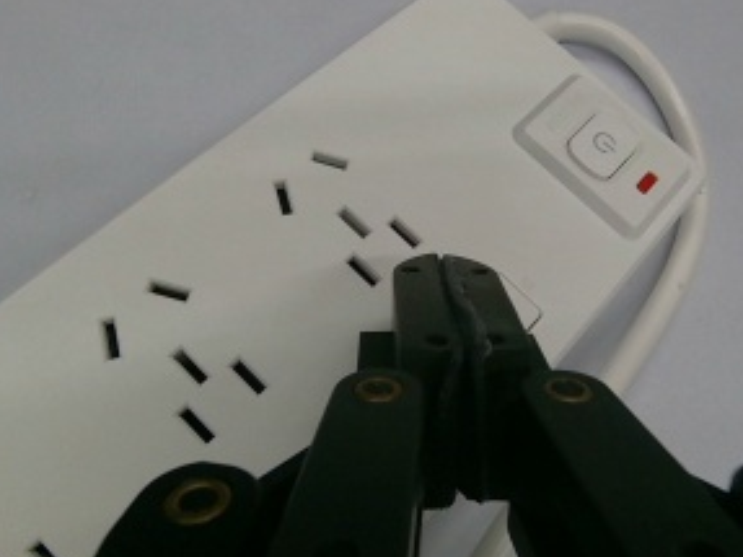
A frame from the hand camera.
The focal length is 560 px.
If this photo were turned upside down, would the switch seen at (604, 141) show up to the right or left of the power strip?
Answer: Left
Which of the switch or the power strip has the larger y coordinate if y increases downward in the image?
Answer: The power strip
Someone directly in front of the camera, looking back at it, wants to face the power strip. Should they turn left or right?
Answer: Right
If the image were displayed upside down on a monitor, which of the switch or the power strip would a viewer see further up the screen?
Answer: The power strip
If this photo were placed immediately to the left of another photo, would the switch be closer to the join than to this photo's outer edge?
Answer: Yes
